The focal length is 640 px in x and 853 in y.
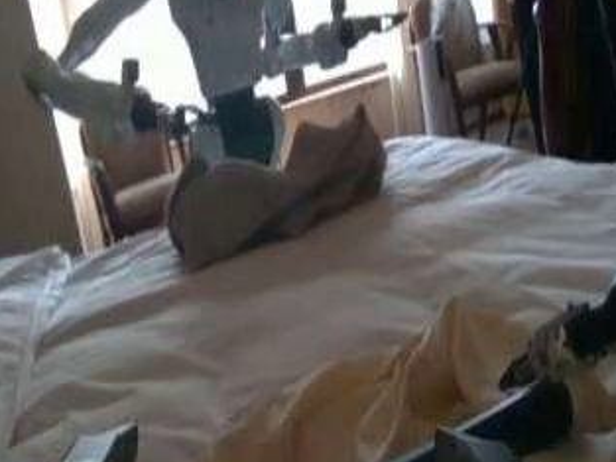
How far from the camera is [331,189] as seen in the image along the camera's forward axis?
4.396ft

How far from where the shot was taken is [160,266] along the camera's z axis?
132.2 centimetres

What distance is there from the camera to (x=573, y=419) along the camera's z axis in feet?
1.802

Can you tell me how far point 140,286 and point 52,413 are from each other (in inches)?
15.87

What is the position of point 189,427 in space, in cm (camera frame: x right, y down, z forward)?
(-13.1, 16.3, 69.6)

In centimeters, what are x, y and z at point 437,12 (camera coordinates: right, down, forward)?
(81.3, -104.1, 414.5)

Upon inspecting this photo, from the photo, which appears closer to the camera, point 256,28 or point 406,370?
point 406,370

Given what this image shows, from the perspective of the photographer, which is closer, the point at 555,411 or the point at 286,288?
the point at 555,411

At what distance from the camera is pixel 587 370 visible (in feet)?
1.813

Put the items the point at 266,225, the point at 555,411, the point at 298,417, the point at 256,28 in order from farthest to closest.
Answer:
the point at 256,28
the point at 266,225
the point at 298,417
the point at 555,411

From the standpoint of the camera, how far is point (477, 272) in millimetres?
869

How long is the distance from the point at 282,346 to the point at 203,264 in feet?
1.499

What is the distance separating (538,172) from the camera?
119.4 centimetres

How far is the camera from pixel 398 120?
4886 millimetres

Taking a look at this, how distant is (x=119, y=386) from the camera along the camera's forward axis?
81.1 cm

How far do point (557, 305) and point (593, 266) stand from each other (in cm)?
9.0

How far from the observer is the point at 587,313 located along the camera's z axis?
21.52 inches

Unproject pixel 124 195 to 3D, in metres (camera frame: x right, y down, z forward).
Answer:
(-0.958, -0.138, 3.267)

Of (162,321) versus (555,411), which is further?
(162,321)

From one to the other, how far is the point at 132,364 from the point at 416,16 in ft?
12.766

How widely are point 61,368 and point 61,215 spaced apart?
250.1cm

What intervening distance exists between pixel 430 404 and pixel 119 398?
38.7 cm

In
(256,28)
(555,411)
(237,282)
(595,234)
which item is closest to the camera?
(555,411)
